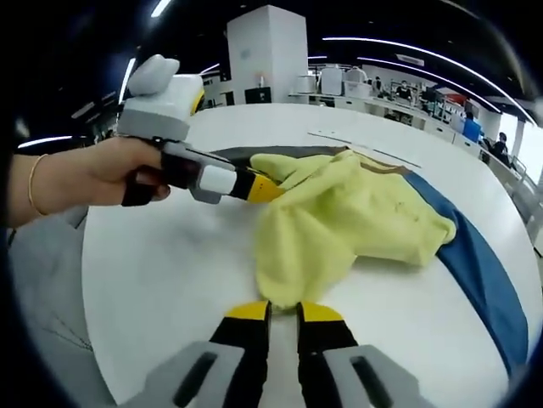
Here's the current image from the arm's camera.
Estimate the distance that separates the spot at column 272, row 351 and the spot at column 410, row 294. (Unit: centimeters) Somewhere around 11.6cm.
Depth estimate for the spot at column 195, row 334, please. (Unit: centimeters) Approximately 10.1cm.
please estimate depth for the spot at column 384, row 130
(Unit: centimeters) It's about 48.9cm away.
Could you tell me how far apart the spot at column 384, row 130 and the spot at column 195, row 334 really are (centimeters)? Roughly 69.4cm in a straight line.
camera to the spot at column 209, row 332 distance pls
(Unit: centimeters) 10.3cm from the camera.
